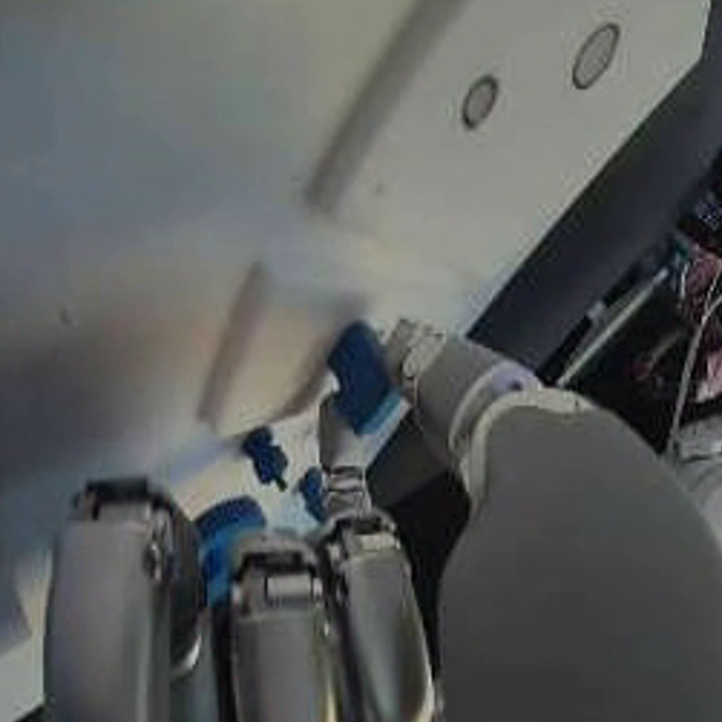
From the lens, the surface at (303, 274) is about 4 inches away.
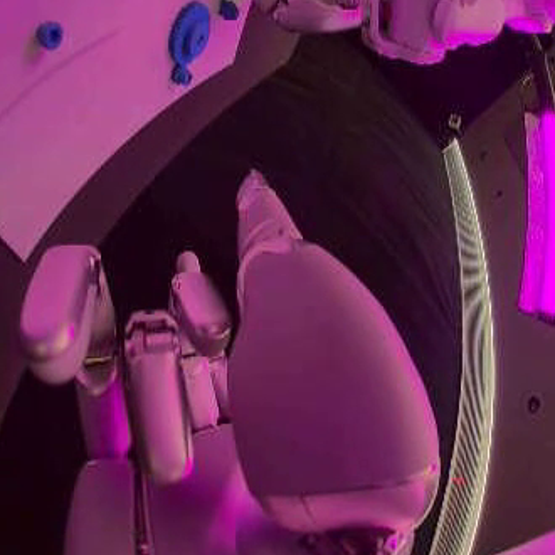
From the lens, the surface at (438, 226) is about 54 inches away.
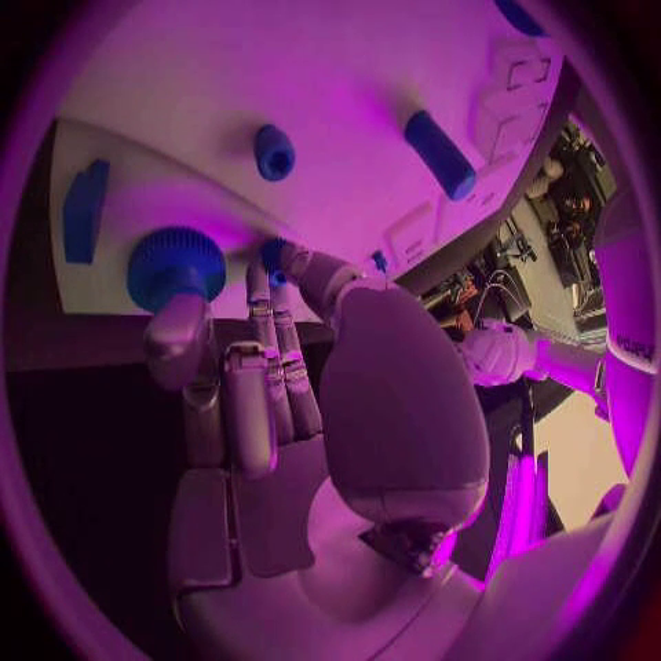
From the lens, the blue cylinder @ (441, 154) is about 2 inches away.
